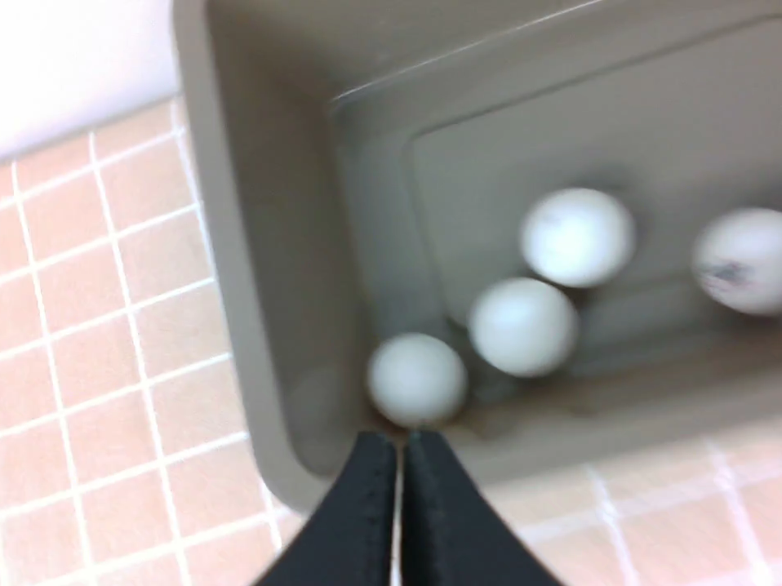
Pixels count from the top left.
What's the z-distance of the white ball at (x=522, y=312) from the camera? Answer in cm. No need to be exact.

Roughly 29 centimetres.

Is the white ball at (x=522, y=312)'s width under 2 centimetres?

nope

